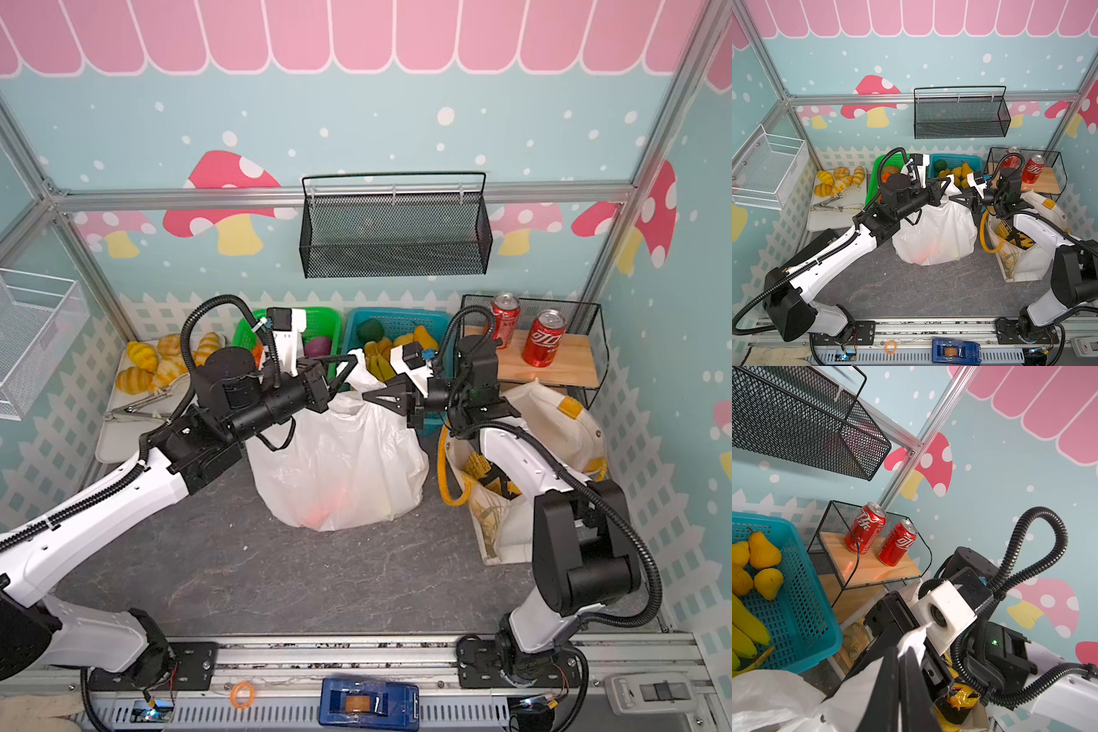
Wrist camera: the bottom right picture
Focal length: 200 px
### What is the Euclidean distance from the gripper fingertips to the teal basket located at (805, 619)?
Approximately 42.3 cm

